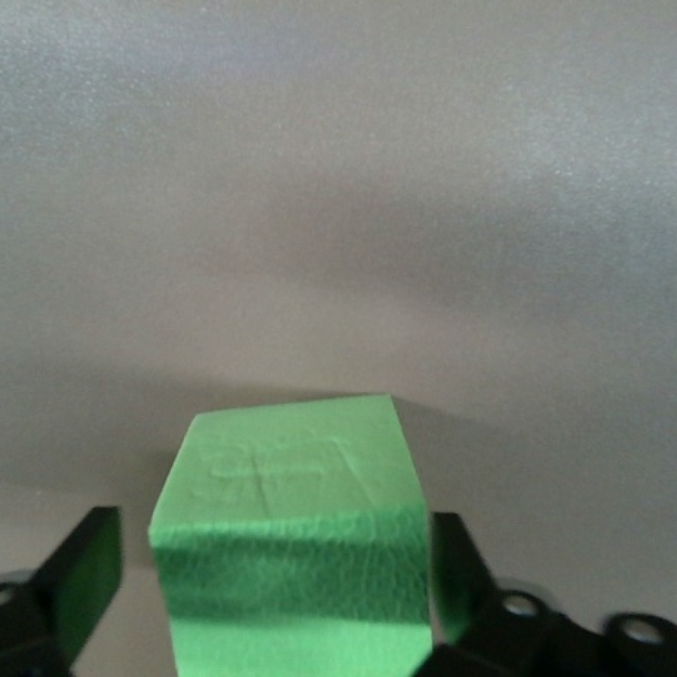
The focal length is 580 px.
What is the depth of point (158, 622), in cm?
20.2
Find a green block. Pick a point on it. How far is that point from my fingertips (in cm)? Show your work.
Where the fingertips would meet: pixel (275, 544), depth ~ 16.4 cm
Green block: pixel (288, 529), depth ~ 12.2 cm
Forward = object depth - fingertip depth = 12.2 - 16.4 = -4.2 cm
Right of the fingertips ~ 0.5 cm
Down from the fingertips ~ -1.9 cm
Distance = sqrt(forward**2 + right**2 + down**2) = sqrt((-4.2)**2 + 0.5**2 + (-1.9)**2) = 4.6 cm
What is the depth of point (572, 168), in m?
0.16
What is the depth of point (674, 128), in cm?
15.5
